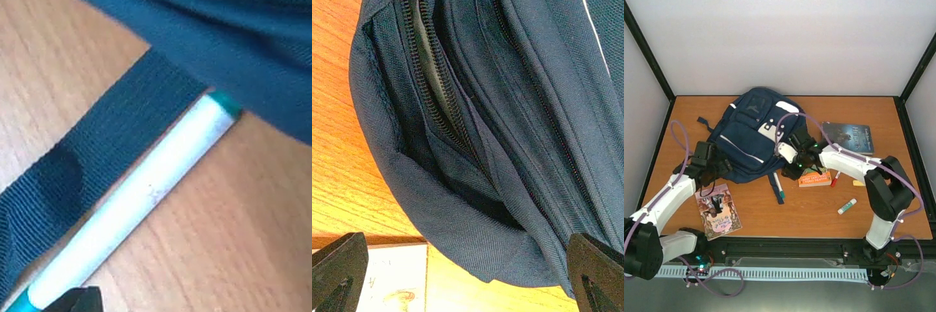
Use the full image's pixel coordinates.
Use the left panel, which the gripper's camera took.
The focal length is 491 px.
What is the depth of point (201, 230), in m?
0.162
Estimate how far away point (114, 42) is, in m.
0.167
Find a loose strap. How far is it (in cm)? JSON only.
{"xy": [27, 216], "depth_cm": 16.0}
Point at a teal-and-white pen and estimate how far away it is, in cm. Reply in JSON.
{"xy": [127, 216], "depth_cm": 15.9}
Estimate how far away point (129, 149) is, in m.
0.164
